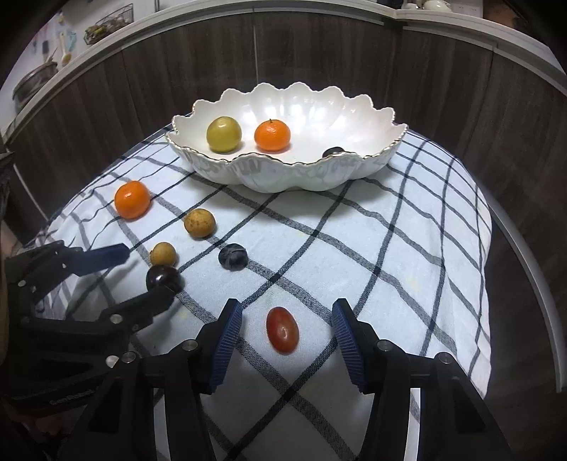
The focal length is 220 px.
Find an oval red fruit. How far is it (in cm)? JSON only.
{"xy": [282, 330], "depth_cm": 12.1}
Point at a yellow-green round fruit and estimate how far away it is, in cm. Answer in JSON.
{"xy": [223, 132], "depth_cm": 23.7}
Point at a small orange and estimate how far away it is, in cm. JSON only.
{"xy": [272, 135], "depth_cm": 23.9}
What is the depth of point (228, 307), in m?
0.111
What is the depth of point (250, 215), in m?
0.201
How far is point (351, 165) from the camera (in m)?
0.151
